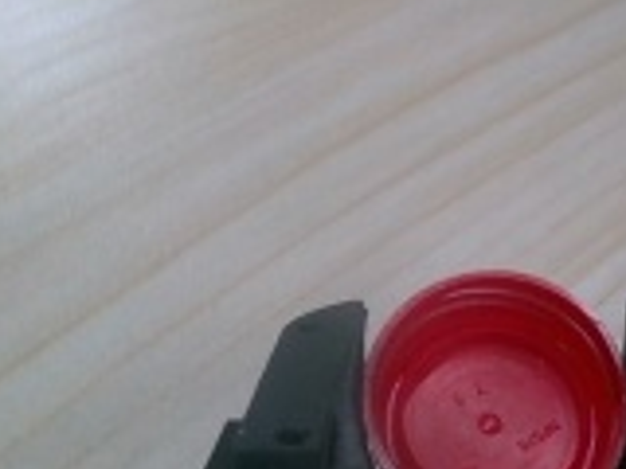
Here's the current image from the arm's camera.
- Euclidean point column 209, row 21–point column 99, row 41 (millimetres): 24
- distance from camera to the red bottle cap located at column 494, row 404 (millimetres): 95
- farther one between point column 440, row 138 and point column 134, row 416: point column 440, row 138
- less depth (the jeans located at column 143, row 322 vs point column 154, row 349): Can't see any jeans.
